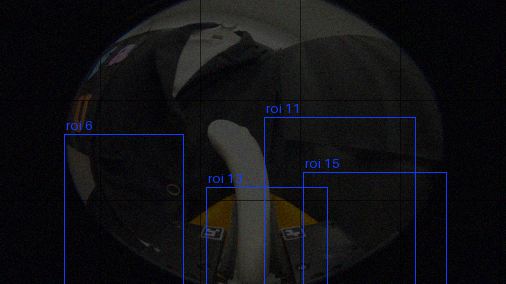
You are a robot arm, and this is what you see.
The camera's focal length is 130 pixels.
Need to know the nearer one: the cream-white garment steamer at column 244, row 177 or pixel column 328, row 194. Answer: the cream-white garment steamer at column 244, row 177
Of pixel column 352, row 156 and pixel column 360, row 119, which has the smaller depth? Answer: pixel column 360, row 119
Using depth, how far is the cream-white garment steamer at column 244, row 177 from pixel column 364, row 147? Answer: ~390 mm
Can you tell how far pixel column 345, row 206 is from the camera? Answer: ~323 mm
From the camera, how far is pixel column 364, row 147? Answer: ~292 mm
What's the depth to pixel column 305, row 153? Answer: ~487 mm
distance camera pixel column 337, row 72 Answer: ~332 mm
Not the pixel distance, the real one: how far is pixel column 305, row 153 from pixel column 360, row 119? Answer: ~267 mm
